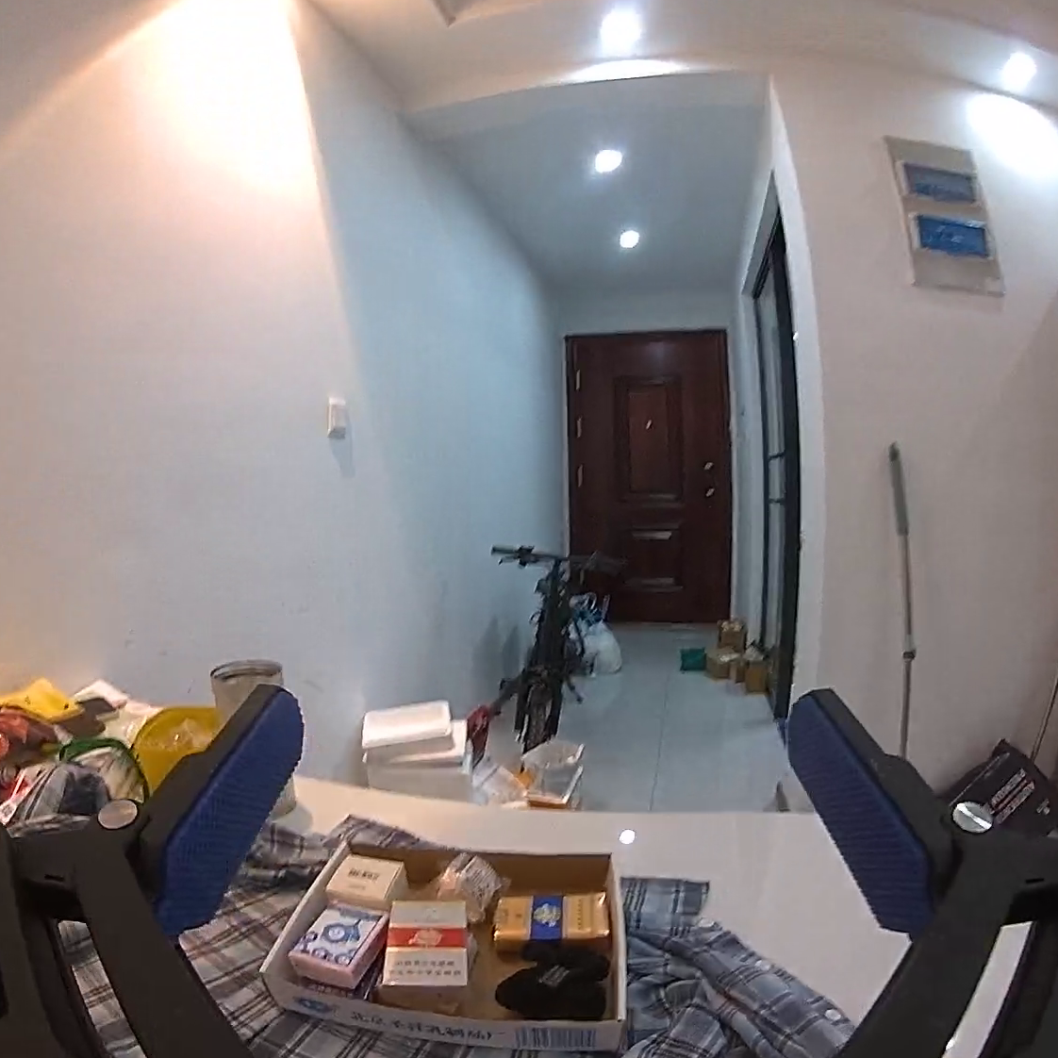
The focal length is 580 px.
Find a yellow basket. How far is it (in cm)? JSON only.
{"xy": [171, 734], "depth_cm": 57.5}
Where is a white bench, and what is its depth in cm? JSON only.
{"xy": [732, 842], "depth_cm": 50.4}
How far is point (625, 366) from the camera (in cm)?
421.4
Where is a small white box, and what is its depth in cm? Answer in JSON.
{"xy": [366, 882], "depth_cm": 38.2}
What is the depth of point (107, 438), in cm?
76.4
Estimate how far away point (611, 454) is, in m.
4.279
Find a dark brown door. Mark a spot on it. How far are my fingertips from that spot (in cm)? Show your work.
Where the fingertips would meet: at (544, 683), depth: about 12.9 cm
Dark brown door: at (649, 479), depth: about 422.8 cm
Forward = object depth - fingertip depth = 422.8 - 12.9 = 409.9 cm
Right of the fingertips: about 80.6 cm
Down from the fingertips: about -36.4 cm
Distance = sqrt(forward^2 + right^2 + down^2) = sqrt(409.9^2 + 80.6^2 + (-36.4)^2) = 419.3 cm
